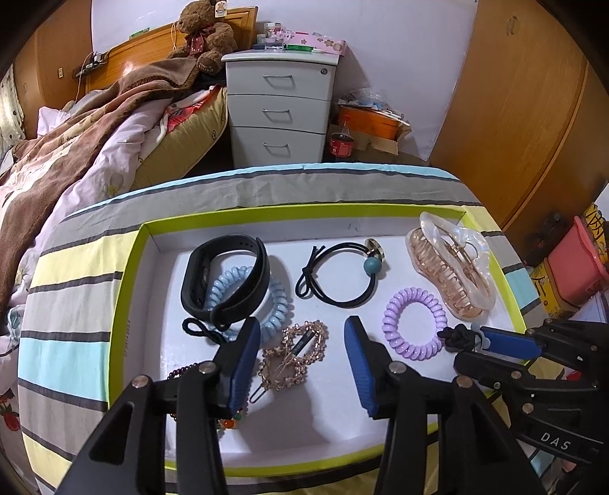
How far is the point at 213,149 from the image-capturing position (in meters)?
0.907

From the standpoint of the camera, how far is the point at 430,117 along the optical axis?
965 mm

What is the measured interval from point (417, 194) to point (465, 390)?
0.764 ft

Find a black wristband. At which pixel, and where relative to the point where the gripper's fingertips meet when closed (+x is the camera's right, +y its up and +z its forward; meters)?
[225, 282], offset (-0.049, 0.022, 0.015)

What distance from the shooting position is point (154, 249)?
0.500 feet

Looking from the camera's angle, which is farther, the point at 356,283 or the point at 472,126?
the point at 472,126

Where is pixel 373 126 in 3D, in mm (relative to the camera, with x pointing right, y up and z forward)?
(332, 622, 907)

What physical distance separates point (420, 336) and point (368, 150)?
104.5 cm

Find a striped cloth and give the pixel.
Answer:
(76,305)

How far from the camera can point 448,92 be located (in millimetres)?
810

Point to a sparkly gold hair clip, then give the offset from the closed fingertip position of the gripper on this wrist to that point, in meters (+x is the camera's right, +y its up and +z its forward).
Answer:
[295,352], offset (-0.003, -0.018, 0.000)

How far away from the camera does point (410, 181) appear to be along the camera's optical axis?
25.1 cm

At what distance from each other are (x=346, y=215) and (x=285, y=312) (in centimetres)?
8.4

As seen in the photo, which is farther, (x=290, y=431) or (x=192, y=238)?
(x=192, y=238)

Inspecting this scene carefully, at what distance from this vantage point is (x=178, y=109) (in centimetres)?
59.0

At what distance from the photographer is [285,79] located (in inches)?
24.32

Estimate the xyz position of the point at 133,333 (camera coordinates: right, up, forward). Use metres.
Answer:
(-0.103, -0.044, 0.112)

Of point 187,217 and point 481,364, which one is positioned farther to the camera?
point 187,217

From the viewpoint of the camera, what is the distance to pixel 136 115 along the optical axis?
431mm

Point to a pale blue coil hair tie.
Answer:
(267, 320)

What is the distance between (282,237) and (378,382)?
5.05 inches
